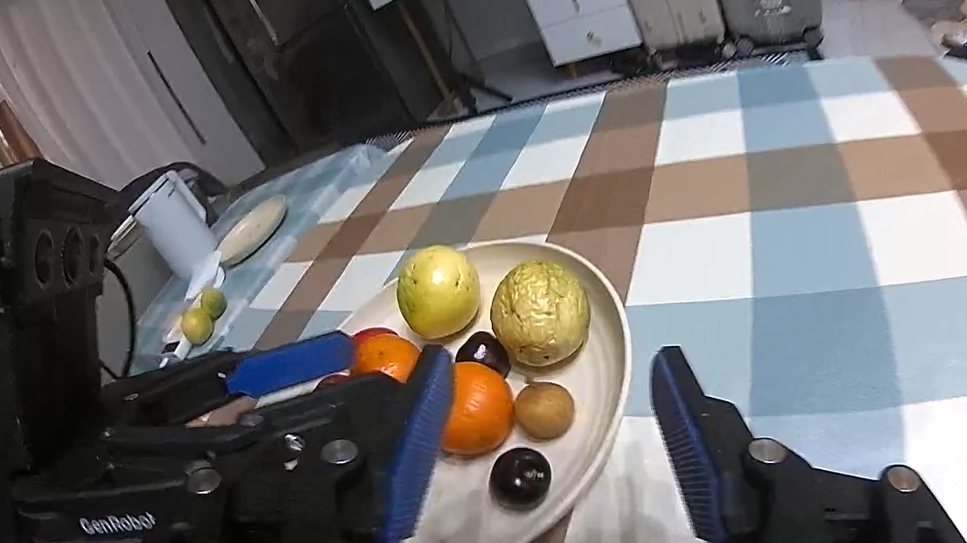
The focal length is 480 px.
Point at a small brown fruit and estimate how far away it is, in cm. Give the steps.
Position in the image: (543, 409)
Opposite edges: (514, 412), (575, 412)
Apparent size = 575 - 514 = 61 px
True size ≈ 2.5 cm
Depth = focal length × true size / apparent size = 480 × 2.5 / 61 = 19.7 cm
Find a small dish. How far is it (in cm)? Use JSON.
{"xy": [250, 228], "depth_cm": 84.5}
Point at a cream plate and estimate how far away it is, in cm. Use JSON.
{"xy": [599, 390], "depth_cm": 20.4}
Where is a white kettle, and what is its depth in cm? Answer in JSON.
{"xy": [172, 220], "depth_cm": 84.1}
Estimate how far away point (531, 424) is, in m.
0.19
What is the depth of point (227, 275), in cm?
75.4
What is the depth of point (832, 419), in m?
0.15
